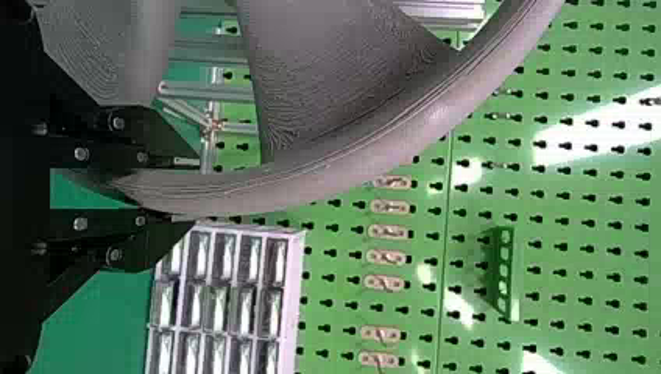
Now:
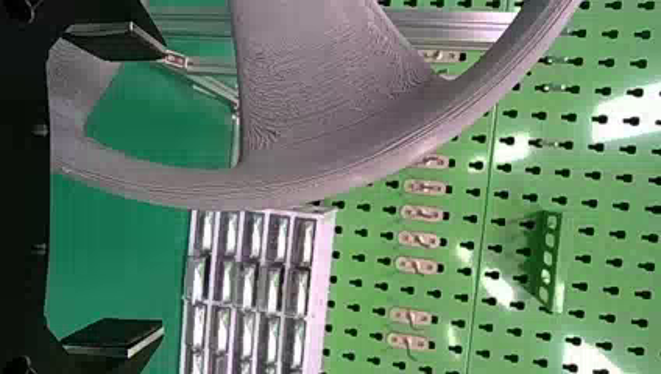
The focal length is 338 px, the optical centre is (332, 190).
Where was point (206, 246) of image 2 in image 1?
[175, 271]
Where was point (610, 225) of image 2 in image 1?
[554, 238]
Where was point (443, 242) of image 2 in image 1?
[409, 259]
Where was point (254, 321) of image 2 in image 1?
[225, 346]
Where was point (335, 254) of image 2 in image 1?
[306, 275]
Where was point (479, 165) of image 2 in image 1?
[439, 186]
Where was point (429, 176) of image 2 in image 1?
[394, 197]
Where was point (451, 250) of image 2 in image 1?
[416, 266]
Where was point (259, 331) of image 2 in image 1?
[230, 356]
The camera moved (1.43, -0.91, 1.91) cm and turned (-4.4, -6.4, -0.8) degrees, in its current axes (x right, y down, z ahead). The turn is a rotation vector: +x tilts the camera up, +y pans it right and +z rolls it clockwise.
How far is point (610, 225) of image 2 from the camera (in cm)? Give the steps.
In image 1: (554, 238)
Lens distortion: small
Corrected for the turn = (554, 238) rotated by (4.4, 6.4, 0.8) degrees = (610, 218)
Parallax in y = 218 − 225 = -7 px, too small to triangulate
Depth ≈ 58.7 cm
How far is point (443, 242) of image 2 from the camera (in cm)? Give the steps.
In image 1: (409, 259)
Lens distortion: small
Corrected for the turn = (409, 259) rotated by (4.4, 6.4, 0.8) degrees = (448, 235)
Parallax in y = 235 − 242 = -7 px, too small to triangulate
Depth ≈ 64.6 cm
